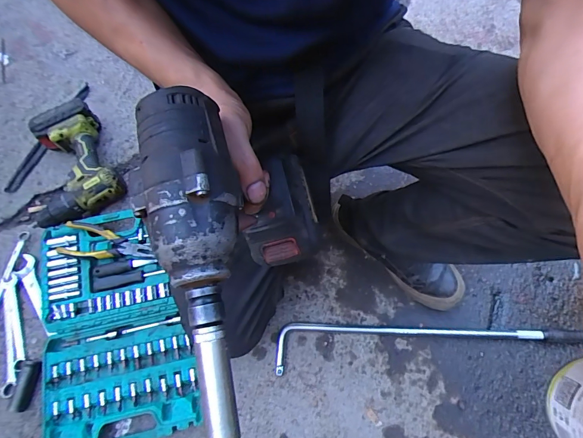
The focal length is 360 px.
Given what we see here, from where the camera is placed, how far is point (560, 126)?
8.65 inches

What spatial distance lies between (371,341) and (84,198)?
59.8 cm

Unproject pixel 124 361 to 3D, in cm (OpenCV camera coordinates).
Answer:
(-28.0, 23.9, 59.9)

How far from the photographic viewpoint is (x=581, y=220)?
0.182 metres

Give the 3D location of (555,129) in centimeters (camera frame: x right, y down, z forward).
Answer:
(16.6, -5.6, 22.4)

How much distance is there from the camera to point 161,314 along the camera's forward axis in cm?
62.4

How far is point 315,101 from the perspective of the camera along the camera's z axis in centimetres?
39.2

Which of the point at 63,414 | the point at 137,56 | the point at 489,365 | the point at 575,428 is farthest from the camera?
the point at 489,365

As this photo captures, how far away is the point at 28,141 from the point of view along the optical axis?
31.78 inches

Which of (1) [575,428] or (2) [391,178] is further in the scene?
(2) [391,178]

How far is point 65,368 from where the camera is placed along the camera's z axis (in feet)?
1.900

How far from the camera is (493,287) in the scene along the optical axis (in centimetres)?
70.2

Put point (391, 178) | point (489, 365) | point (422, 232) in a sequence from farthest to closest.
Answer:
point (391, 178)
point (489, 365)
point (422, 232)

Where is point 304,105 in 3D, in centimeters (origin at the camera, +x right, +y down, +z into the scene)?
(1.5, -12.7, 39.7)

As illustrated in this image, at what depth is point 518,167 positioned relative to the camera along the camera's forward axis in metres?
0.314

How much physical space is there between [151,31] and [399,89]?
256mm

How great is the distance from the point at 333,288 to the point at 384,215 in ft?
0.658

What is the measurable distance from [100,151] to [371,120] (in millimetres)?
609

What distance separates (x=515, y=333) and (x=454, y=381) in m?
0.148

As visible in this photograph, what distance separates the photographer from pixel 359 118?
16.37 inches

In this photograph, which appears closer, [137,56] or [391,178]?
[137,56]

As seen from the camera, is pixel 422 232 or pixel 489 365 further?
pixel 489 365

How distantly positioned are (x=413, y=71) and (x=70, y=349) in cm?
65.5
